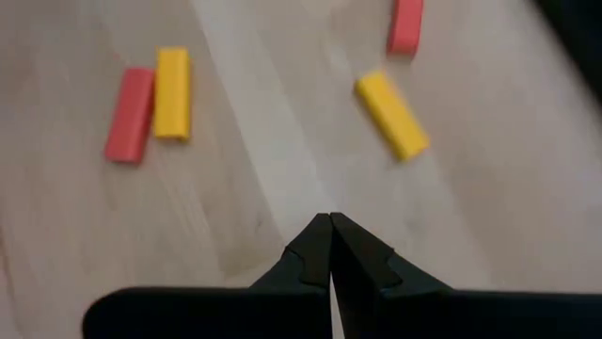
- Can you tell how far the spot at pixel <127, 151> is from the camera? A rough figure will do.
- roughly 22 cm
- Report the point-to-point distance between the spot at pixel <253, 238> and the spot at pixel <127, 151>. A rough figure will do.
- roughly 11 cm
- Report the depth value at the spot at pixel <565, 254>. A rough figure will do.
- roughly 24 cm
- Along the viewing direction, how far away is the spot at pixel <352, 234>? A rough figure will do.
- roughly 8 cm
